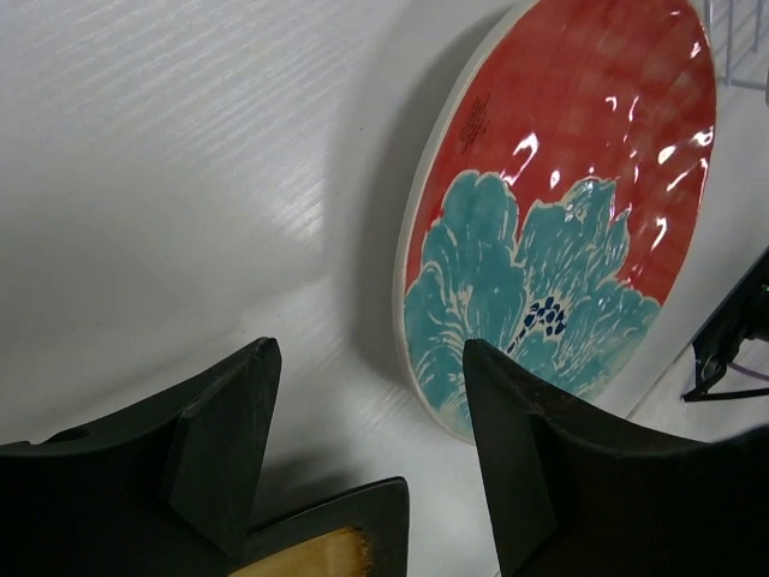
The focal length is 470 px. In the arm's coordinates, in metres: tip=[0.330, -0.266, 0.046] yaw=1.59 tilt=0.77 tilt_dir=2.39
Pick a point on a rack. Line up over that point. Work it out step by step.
Rack: at (735, 23)
Where the gripper would land: (321, 311)
Gap right in the image: about 0.279 m
Gap up in the image: about 0.119 m
Image right, in the arm's axes = (cos(yaw), sin(yaw)) = (cos(1.59), sin(1.59)) = (-0.019, 1.000)
Image up, in the arm's axes = (-sin(yaw), cos(yaw)) = (-1.000, -0.019)
Move = gap right * image right + gap up * image up = 0.279 * (-0.019, 1.000) + 0.119 * (-1.000, -0.019) = (-0.124, 0.277) m
Goal = tip + move = (0.330, -0.266) + (-0.124, 0.277) = (0.206, 0.011) m
Length of the move = sqrt((-0.124)^2 + 0.277^2) = 0.303 m
Lined up before moving (within 0.02 m)? 0.303 >= 0.02, so no
